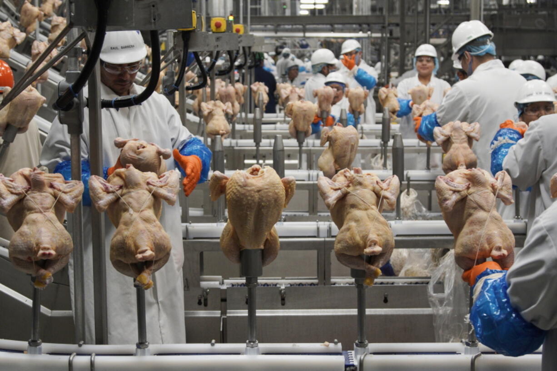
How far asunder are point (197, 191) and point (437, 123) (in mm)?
2260

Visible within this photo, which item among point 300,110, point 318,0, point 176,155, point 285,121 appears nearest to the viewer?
point 176,155

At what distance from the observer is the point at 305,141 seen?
5523 millimetres

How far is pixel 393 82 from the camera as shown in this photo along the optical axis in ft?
41.9

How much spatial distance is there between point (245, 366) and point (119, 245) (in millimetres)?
458

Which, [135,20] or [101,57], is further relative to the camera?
[101,57]

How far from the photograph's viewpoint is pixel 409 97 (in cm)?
668

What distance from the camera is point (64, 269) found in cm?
309

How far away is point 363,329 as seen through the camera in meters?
1.87

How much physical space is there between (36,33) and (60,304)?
5.22m

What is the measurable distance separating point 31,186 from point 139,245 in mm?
343

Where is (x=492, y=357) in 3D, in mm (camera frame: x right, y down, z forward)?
(551, 443, 1812)

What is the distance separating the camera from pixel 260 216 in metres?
1.83

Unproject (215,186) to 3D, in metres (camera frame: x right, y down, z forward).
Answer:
(-0.18, 0.00, 1.95)

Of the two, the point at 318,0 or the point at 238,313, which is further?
the point at 318,0

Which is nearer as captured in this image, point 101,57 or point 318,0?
point 101,57

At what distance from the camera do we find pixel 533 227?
146 cm

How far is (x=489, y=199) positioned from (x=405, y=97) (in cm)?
479

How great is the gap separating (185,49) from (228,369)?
1.77m

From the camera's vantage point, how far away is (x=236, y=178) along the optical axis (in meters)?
1.83

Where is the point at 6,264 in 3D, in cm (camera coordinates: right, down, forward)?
(-129, 38, 333)

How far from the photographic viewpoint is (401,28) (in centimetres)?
1232

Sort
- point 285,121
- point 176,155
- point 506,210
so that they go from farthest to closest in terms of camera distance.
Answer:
point 285,121, point 506,210, point 176,155
